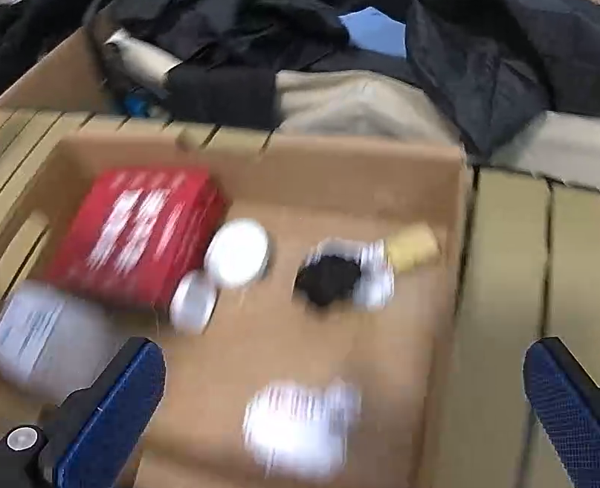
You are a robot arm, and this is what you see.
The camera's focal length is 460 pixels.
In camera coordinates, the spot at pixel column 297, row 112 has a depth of 43 cm.
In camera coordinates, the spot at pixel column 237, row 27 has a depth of 43 cm.
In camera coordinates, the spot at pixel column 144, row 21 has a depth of 50 cm.
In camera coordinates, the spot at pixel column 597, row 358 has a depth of 23 cm.
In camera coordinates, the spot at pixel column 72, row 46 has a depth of 62 cm.
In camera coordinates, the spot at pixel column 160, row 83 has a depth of 51 cm.
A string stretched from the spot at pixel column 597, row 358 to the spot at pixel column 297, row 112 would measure 34 cm.
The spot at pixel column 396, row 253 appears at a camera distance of 28 cm.
